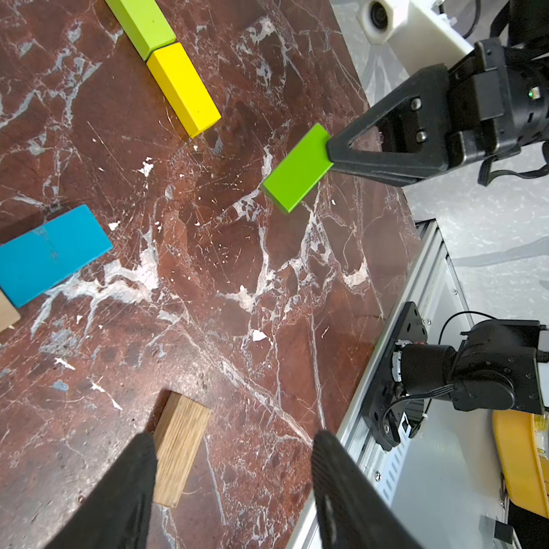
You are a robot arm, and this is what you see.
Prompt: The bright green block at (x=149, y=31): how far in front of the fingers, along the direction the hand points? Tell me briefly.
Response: Still 21.7 cm.

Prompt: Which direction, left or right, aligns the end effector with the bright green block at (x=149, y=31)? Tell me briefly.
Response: The answer is left.

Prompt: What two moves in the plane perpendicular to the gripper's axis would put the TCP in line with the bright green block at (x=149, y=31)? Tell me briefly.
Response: You'd move 6.2 cm left and 13.5 cm up.

